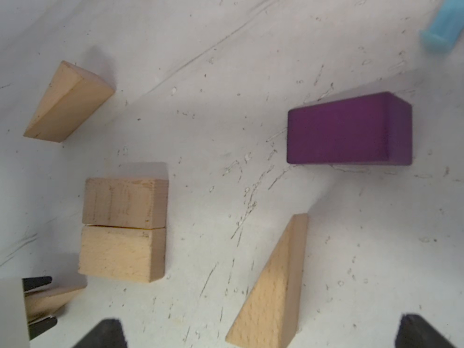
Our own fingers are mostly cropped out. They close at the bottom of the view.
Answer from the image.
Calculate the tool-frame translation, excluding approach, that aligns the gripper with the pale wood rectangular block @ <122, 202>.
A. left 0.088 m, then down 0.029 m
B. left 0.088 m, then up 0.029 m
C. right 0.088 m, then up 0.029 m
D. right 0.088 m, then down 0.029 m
A

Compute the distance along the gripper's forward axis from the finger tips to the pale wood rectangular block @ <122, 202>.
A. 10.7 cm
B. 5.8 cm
A

